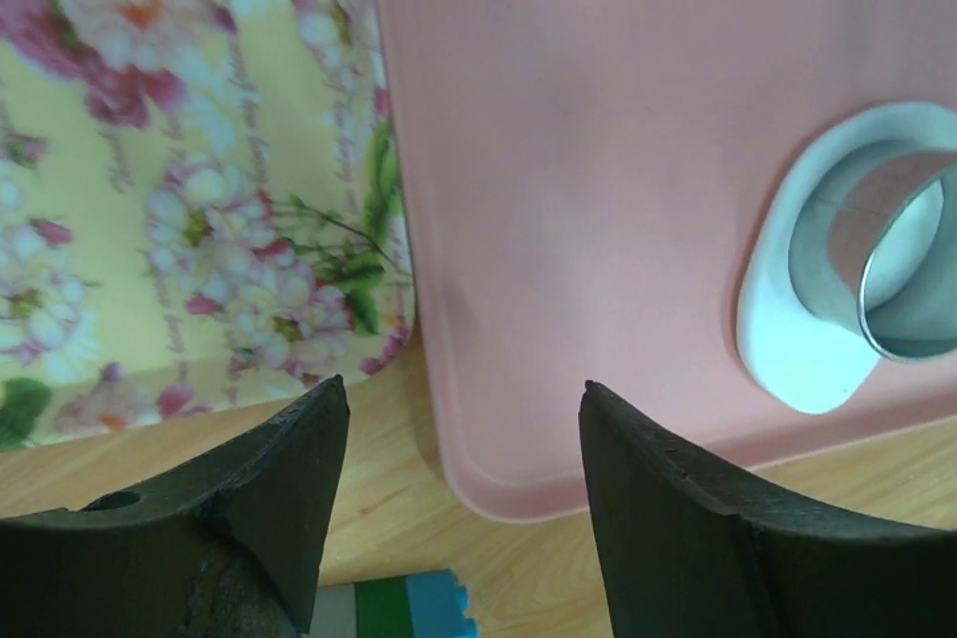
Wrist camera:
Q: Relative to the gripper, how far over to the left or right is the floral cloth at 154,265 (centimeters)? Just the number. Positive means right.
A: -8.8
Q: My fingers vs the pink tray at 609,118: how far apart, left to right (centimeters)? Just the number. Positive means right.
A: 4.4
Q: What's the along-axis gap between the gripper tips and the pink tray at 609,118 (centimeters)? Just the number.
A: 7.8
